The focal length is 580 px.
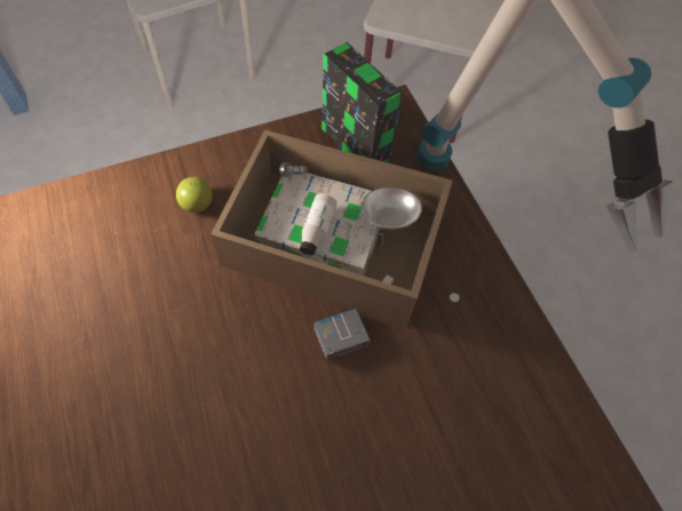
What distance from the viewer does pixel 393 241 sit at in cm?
116.8

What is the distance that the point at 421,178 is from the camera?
1.109m

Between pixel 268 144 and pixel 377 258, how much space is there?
31.8 centimetres

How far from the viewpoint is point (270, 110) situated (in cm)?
243.8

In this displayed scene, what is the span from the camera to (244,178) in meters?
1.087

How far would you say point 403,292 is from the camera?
0.983 m

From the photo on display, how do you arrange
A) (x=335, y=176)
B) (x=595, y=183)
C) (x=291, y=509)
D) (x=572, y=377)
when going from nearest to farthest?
(x=291, y=509) → (x=572, y=377) → (x=335, y=176) → (x=595, y=183)

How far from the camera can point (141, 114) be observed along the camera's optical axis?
7.878 ft

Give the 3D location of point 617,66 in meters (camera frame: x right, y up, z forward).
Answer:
(0.414, 0.284, 0.911)

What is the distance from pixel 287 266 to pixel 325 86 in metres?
0.405

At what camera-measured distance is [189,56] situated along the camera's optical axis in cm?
258.2

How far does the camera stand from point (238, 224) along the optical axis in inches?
44.40

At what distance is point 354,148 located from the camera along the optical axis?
123.0cm

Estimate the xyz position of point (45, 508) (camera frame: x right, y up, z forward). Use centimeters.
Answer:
(-47.9, -41.1, 89.5)

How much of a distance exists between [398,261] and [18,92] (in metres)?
1.992

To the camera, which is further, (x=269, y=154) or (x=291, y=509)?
(x=269, y=154)

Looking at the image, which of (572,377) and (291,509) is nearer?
(291,509)

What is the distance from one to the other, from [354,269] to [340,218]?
0.348 feet

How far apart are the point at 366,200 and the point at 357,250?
0.103 meters

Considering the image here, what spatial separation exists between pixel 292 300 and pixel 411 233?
279 mm

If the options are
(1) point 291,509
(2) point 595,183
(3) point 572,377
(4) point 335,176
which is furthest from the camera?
(2) point 595,183

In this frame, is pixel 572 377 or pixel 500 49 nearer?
pixel 500 49

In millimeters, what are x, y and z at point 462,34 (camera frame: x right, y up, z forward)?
(413, 754, 2022)
